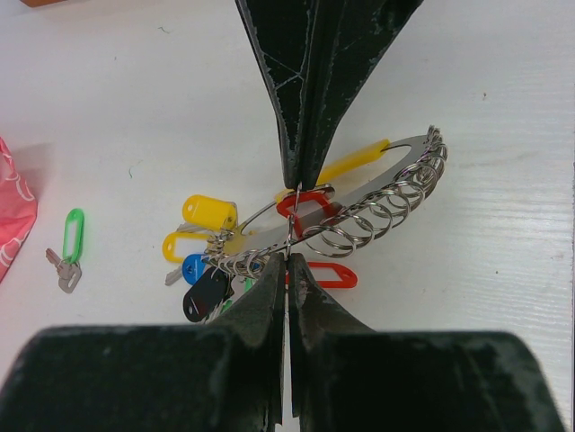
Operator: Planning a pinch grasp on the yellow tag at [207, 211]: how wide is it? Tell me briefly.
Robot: About 21mm across.
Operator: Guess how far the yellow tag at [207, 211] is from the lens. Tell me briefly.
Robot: Looks like 251mm.
